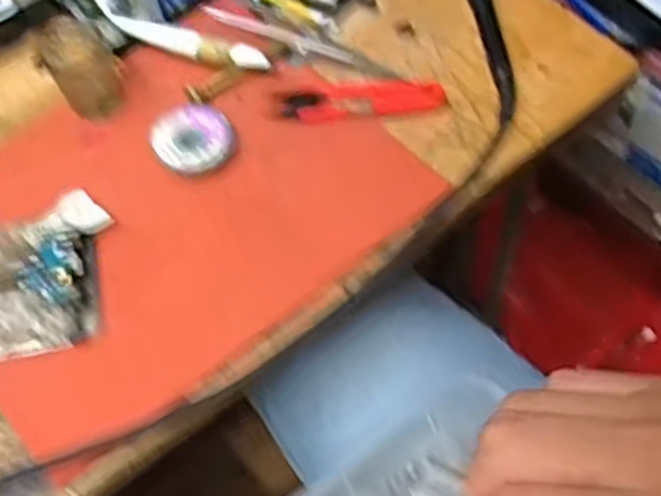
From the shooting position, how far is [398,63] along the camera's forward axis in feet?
1.671

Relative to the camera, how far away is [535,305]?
0.992 metres

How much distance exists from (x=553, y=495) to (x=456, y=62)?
32.8 cm

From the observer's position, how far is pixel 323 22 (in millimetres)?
524

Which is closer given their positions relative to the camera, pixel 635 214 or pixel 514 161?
pixel 514 161

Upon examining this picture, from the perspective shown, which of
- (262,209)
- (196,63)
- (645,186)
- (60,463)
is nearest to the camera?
(60,463)

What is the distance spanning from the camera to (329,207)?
0.458 meters

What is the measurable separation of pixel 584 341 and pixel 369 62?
0.576 meters

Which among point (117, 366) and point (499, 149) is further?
point (499, 149)

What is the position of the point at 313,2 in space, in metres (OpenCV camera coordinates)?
(-0.010, -0.149, 0.533)

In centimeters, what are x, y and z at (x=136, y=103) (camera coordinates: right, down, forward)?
(-11.3, -8.4, 50.5)

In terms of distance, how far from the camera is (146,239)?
17.87 inches

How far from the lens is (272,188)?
46.4 centimetres

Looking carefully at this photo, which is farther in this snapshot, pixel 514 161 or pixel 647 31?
pixel 647 31

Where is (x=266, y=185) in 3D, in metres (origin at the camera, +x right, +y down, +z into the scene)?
(-0.035, -0.034, 0.466)

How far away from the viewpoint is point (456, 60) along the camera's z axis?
51.1 cm

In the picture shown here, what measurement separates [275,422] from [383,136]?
0.196 meters

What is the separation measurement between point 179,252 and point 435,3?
225 mm

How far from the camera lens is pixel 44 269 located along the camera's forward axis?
0.427m

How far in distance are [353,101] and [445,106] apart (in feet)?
0.177

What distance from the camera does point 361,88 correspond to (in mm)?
498

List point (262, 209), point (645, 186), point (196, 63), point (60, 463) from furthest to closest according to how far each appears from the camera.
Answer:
point (645, 186) > point (196, 63) > point (262, 209) > point (60, 463)

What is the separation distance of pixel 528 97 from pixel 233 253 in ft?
0.641
